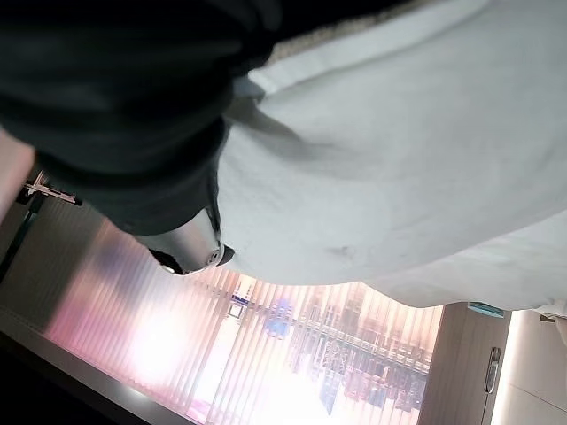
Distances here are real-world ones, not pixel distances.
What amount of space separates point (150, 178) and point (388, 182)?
8.2cm

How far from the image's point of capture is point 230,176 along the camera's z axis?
0.110m

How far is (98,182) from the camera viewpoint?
3.27 inches

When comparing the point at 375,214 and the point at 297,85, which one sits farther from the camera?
the point at 375,214

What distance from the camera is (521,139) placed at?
9.3 centimetres

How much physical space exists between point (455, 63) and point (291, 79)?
0.148 feet

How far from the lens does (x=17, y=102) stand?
6.3 centimetres

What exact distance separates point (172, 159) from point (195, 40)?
0.033 meters

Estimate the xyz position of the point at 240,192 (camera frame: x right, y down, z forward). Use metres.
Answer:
(-0.012, -0.014, 0.117)

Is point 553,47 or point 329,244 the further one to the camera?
point 329,244

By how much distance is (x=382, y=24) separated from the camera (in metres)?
0.068

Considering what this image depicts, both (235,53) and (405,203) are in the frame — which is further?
(405,203)

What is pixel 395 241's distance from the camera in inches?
5.18

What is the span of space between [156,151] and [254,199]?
49mm

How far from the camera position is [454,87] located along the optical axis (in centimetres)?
8.1

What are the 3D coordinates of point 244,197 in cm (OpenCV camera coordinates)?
(-1.1, -1.2, 11.9)

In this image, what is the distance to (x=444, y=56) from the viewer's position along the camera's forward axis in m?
0.075
